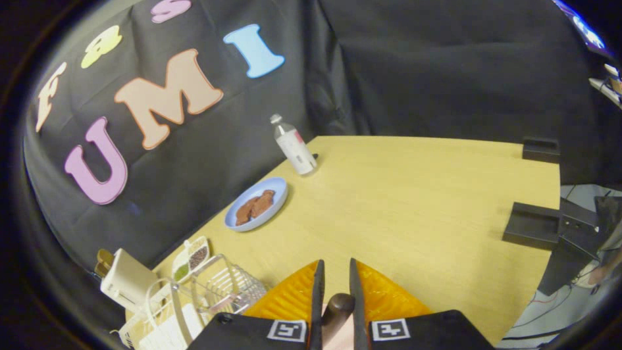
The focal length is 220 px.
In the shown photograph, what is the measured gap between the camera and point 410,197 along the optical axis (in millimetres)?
323

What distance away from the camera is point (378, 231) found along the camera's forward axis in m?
0.300

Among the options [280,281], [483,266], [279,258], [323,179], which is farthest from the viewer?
[323,179]

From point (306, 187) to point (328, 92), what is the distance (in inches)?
28.20

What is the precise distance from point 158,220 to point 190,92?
0.592m

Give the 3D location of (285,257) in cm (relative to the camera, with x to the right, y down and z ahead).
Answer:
(-5.0, 16.9, 36.1)

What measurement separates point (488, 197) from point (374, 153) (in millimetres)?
324

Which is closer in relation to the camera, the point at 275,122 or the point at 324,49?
the point at 275,122

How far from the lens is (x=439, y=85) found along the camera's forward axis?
0.765 m

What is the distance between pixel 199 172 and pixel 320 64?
82.8cm

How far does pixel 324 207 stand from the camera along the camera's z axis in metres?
0.435

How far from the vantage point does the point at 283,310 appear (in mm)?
78

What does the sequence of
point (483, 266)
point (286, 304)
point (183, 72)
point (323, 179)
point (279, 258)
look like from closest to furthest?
1. point (286, 304)
2. point (483, 266)
3. point (279, 258)
4. point (323, 179)
5. point (183, 72)

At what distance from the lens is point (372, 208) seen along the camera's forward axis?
35.3 cm

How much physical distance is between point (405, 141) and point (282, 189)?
0.353 meters

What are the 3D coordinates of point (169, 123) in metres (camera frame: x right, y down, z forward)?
(-0.562, -0.231, 0.687)

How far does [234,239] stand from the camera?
506 millimetres

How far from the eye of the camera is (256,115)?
34.10 inches

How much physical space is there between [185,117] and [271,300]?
0.864 metres

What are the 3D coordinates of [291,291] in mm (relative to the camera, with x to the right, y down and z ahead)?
(-13, 69, 97)

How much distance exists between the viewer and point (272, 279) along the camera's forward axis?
1.065 ft

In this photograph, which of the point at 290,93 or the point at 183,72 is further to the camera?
the point at 290,93

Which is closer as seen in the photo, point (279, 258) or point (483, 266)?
point (483, 266)
